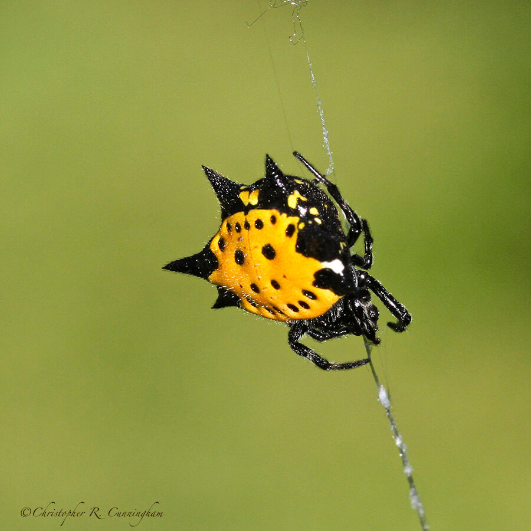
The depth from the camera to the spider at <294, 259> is 3 cm.
